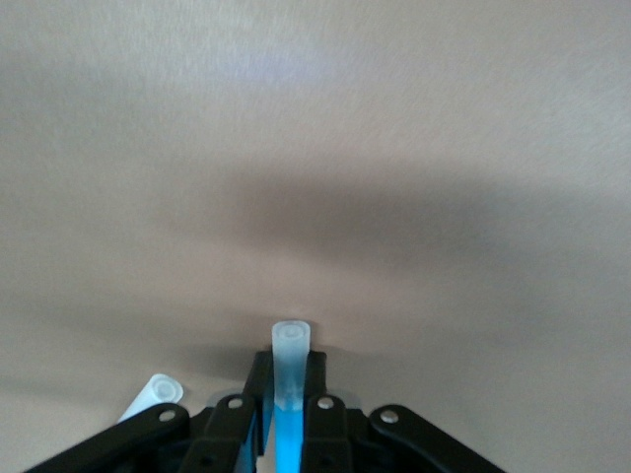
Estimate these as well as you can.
the point at (x=212, y=111) to the blue marker at (x=291, y=356) straight line (centimetres): 9.6
camera proximity the point at (x=179, y=386) vs the point at (x=212, y=111): point at (x=212, y=111)
estimated depth of the blue marker at (x=291, y=356) (centimetres): 14.9
camera range to the point at (x=509, y=226) (centimetres): 14.7
sensor-to-point at (x=257, y=304) distance (centimetres): 15.8
